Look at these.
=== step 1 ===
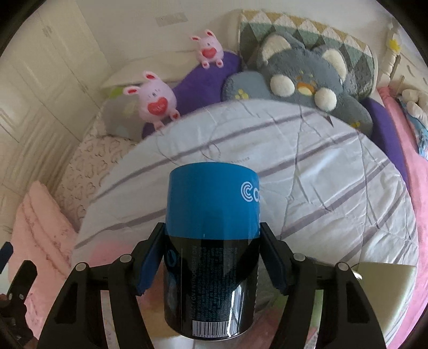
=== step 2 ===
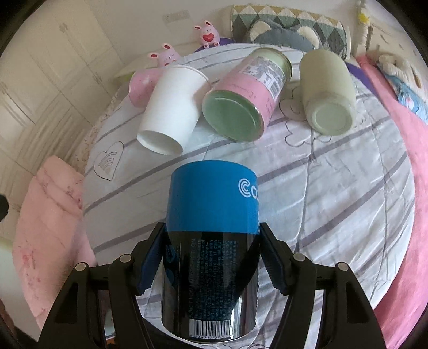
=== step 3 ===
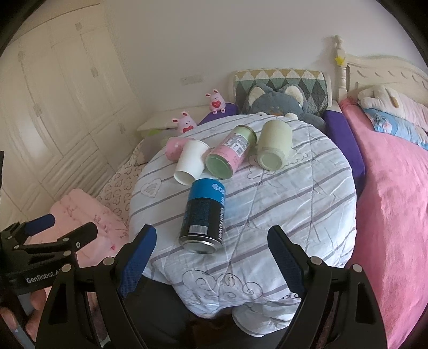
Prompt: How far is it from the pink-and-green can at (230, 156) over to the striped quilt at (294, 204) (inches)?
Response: 6.1 inches

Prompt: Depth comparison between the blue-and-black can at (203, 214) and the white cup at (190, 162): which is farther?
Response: the white cup

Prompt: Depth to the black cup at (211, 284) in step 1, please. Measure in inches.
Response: 2.9 inches

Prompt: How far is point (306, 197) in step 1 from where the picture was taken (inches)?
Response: 6.1 inches

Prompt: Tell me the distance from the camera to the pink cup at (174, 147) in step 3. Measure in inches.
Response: 16.6 inches

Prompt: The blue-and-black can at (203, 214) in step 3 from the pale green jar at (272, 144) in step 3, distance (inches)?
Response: 7.6 inches

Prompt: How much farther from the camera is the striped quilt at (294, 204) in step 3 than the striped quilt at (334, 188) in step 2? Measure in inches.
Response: 5.4 inches

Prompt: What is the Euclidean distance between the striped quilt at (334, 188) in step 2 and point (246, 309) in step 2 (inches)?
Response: 5.2 inches

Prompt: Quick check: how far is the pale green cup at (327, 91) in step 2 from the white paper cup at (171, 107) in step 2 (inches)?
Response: 6.2 inches

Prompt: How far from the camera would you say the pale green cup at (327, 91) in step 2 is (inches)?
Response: 4.4 inches

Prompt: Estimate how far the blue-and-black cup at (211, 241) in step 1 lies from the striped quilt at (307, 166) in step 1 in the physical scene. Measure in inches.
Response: 6.0 inches

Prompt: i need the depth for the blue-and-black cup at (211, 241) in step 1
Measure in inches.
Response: 3.2 inches

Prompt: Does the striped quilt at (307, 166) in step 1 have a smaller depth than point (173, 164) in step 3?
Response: yes

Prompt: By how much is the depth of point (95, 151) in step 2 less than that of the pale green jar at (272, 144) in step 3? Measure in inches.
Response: 3.0 inches

